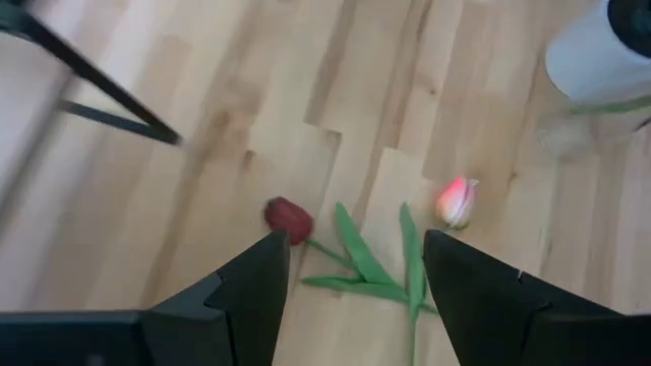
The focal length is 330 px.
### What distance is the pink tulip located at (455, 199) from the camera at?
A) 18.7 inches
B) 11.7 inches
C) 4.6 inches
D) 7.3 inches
B

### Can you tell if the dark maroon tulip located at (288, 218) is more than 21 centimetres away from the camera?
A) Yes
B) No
A

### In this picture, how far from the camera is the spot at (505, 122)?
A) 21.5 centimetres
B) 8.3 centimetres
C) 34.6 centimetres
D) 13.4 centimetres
C

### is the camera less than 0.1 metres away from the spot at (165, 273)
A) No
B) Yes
A

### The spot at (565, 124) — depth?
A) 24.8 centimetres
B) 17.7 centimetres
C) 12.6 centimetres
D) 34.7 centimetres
D

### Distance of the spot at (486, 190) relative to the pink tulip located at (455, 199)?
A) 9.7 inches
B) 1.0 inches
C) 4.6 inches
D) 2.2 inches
D

